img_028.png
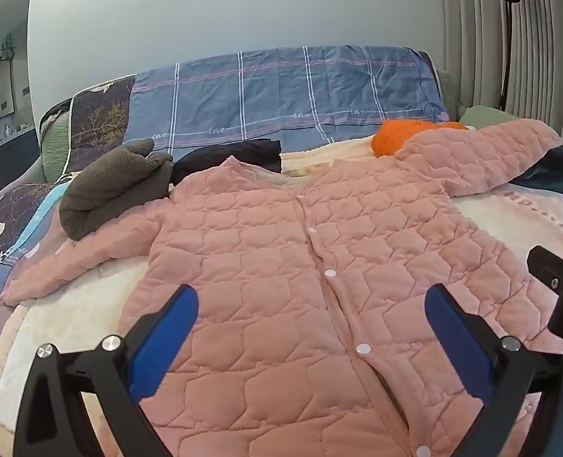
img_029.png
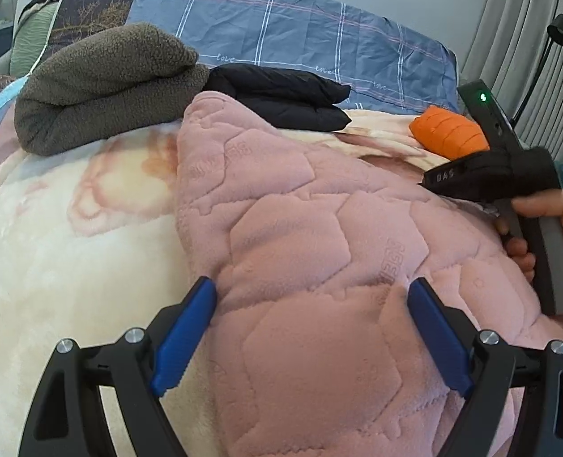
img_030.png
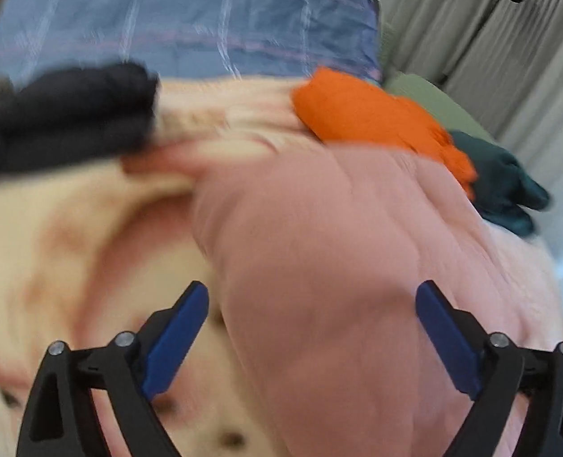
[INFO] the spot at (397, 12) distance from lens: 107.3 centimeters
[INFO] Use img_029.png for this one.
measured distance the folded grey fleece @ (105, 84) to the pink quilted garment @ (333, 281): 31.9 centimeters
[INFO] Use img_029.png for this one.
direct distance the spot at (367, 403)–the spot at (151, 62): 33.9 centimeters
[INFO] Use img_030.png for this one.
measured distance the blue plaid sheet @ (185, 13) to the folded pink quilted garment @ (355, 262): 90.7 centimeters
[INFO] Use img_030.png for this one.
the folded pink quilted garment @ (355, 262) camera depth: 12.4 centimeters
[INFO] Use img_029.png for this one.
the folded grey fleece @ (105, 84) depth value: 23.6 centimeters
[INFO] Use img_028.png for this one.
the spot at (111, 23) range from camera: 98.6 centimeters
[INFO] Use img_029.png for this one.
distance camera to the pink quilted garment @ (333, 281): 10.4 centimeters
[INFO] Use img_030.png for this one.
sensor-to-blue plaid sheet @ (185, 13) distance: 62.1 centimeters
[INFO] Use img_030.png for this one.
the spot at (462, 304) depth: 12.1 centimeters
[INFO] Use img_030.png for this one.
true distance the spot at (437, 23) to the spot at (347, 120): 117.5 centimeters
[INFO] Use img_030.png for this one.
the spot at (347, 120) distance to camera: 36.8 centimeters
